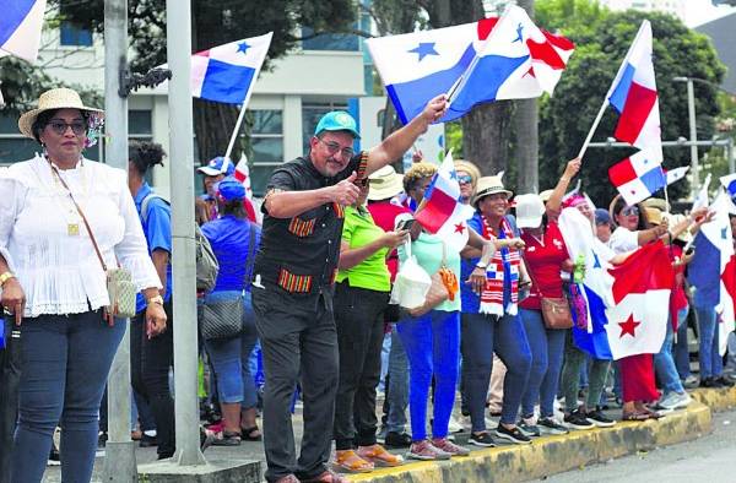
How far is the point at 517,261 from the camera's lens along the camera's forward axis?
10305mm

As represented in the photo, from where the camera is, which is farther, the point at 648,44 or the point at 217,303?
the point at 648,44

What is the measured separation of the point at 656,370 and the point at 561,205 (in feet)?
8.41

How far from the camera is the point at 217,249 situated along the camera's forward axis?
33.3 ft

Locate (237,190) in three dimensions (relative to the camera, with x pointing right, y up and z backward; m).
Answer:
(-0.89, 0.35, -10.21)

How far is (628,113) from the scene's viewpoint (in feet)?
39.8

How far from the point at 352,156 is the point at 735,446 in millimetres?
5107

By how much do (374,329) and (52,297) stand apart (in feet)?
9.62

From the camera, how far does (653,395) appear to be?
12031 mm

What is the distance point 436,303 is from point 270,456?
184cm

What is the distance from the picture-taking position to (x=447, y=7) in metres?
18.0

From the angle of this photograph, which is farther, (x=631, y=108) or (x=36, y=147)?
(x=36, y=147)

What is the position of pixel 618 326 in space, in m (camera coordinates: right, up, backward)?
(2.01, -0.68, -12.09)

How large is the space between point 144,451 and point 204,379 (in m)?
1.97

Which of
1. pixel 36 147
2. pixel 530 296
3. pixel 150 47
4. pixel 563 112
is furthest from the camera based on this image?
pixel 563 112

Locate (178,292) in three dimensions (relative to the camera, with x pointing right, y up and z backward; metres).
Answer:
(-1.00, -0.27, -7.93)

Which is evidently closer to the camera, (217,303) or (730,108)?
(217,303)

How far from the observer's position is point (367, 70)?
5278 cm

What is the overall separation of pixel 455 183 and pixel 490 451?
1.75 meters

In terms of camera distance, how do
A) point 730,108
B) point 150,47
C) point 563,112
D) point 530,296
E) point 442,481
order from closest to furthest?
point 442,481 < point 530,296 < point 150,47 < point 563,112 < point 730,108

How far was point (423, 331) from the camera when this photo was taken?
9.37m

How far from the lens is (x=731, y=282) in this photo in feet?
49.1

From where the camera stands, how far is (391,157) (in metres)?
7.83
